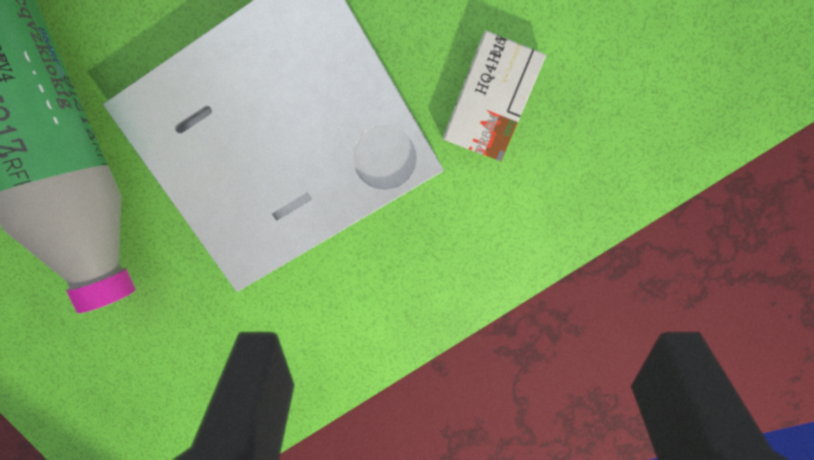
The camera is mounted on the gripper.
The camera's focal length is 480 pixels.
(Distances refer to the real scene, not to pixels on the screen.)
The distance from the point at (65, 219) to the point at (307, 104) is 13.0 cm.
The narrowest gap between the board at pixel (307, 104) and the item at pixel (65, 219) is 0.9 cm.
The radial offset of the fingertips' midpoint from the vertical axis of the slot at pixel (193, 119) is 14.0 cm.
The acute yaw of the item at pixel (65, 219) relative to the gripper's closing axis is 74°.
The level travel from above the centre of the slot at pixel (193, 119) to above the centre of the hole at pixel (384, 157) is 10.3 cm.
